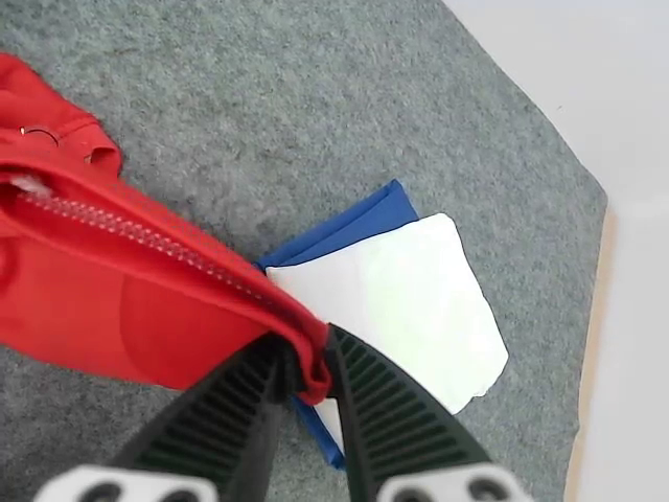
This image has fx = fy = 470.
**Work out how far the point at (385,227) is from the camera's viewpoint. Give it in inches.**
Maybe 11.7 in.

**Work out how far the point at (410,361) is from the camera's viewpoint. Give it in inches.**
Maybe 10.9 in.

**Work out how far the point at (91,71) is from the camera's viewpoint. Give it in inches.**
Maybe 9.2 in.

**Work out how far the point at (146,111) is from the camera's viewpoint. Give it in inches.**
Maybe 9.6 in.

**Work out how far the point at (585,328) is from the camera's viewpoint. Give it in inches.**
Maybe 17.1 in.

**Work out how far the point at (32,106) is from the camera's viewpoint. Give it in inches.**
Maybe 8.2 in.

